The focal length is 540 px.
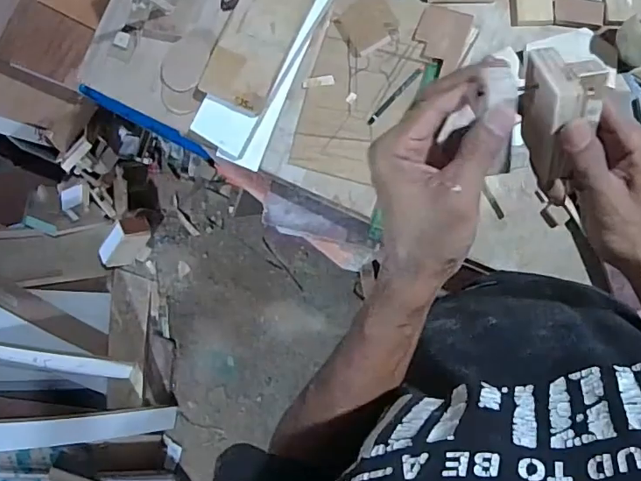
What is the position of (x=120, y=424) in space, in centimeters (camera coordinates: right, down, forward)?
(-67.5, 58.3, 158.8)

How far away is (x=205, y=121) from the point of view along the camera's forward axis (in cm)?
79.9

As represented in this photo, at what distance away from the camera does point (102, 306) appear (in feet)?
5.886

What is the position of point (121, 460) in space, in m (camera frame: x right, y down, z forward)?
(-0.693, 0.707, 1.585)

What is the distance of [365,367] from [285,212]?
0.514 meters

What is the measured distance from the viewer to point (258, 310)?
5.282 ft

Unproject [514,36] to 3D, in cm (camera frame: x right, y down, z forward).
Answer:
(26.1, -28.6, 67.8)

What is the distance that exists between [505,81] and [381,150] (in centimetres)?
8.4

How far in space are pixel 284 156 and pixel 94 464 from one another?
4.323 feet

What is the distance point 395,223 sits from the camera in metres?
0.323

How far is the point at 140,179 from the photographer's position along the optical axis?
167.9cm

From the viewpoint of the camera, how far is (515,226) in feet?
2.269

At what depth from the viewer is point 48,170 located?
1.508 m

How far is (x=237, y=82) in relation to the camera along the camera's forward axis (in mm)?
767

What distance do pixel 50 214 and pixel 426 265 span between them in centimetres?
154.0

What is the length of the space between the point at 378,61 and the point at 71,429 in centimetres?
142.2

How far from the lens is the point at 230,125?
0.783m
